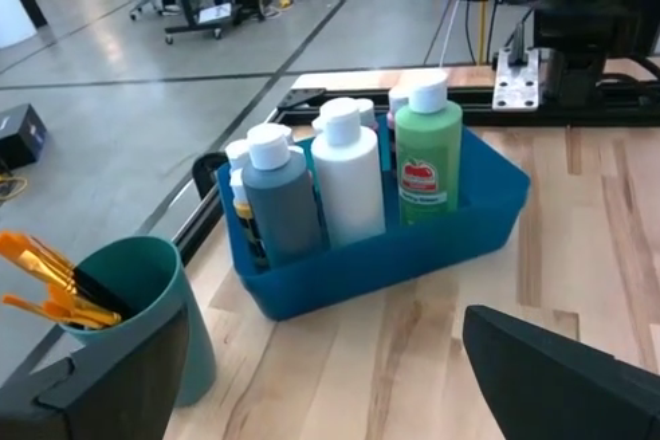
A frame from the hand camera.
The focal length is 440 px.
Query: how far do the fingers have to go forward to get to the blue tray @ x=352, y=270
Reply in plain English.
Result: 9.2 inches forward.
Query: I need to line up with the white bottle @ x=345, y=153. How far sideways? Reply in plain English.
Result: About 1.1 inches to the right, I think.
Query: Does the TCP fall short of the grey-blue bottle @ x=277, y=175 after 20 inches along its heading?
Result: no
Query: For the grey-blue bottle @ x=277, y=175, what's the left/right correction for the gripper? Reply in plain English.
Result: My estimate is 0.7 inches to the left.
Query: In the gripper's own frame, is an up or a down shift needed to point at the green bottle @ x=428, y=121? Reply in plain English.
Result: Move up.
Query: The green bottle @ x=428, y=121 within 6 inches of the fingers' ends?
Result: no
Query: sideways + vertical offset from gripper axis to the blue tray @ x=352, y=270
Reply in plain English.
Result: It's 1.6 inches to the right and 3.4 inches down.
